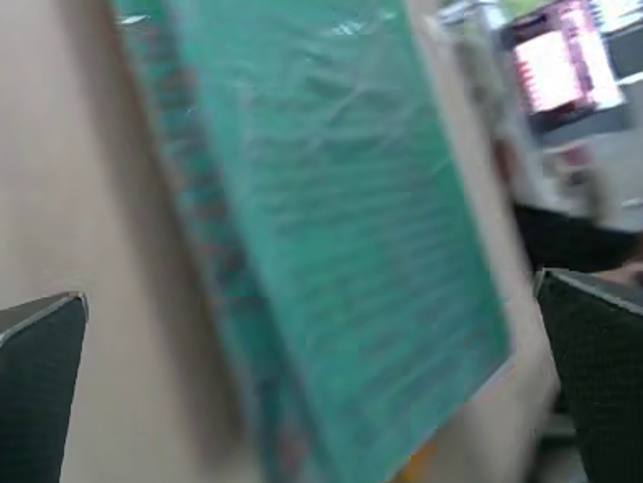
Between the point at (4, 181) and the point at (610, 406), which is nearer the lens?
The point at (610, 406)
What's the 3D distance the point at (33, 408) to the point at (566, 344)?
~73 mm
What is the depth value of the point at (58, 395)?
~84 mm
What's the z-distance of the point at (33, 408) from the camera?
~75 mm
